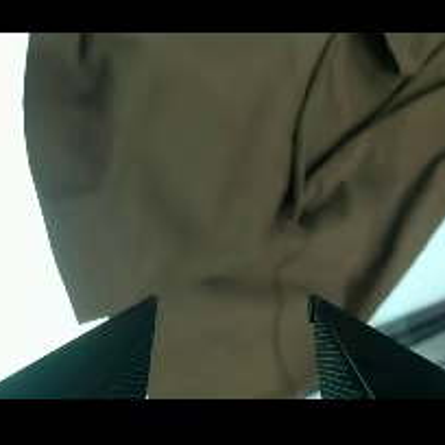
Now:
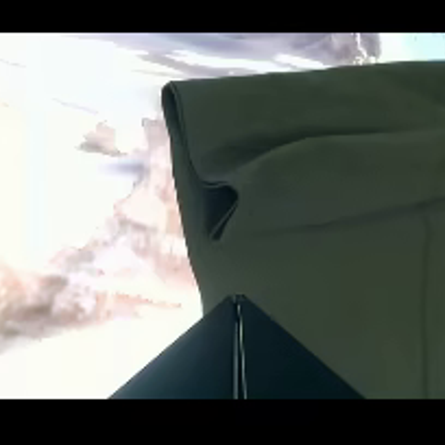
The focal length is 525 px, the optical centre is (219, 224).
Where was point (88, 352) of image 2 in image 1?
out of view
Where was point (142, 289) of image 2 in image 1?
out of view
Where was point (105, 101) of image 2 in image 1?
out of view
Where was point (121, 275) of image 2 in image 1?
out of view
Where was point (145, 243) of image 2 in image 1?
out of view
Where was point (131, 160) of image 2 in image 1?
out of view
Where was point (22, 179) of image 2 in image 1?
out of view
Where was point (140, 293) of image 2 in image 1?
out of view
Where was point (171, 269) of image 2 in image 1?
out of view
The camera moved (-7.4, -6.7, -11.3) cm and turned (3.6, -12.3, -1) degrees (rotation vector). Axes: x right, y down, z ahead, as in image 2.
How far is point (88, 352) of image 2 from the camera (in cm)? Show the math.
Match in image 1: out of view, so can't triangulate
Depth ≈ 36.0 cm
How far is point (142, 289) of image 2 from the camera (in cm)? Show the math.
Match in image 1: out of view, so can't triangulate
Depth ≈ 37.9 cm
